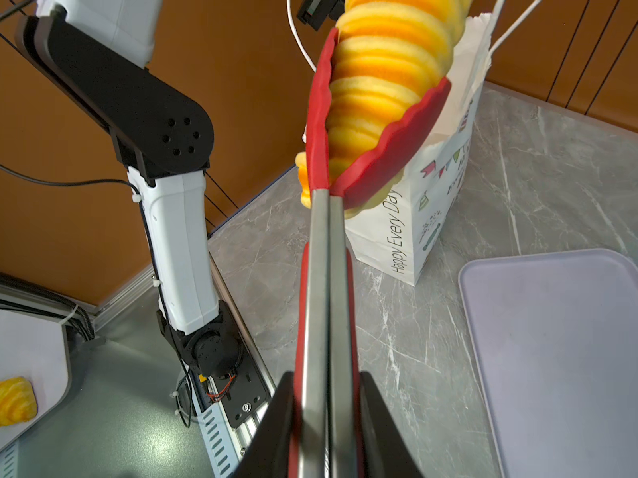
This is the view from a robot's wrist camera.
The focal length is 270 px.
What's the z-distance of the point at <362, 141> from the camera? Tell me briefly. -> In camera coordinates, the point at <362, 141> has a depth of 11.5 cm.
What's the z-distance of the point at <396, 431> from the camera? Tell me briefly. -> In camera coordinates, the point at <396, 431> has a depth of 6.8 cm.
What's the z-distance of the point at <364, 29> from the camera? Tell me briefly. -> In camera coordinates, the point at <364, 29> has a depth of 11.6 cm.
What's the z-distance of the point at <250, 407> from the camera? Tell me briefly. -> In camera coordinates, the point at <250, 407> has a depth of 42.0 cm.
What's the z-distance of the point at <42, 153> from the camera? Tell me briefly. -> In camera coordinates, the point at <42, 153> has a depth of 43.3 cm.
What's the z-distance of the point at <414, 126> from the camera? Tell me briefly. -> In camera coordinates, the point at <414, 126> has a depth of 11.3 cm.
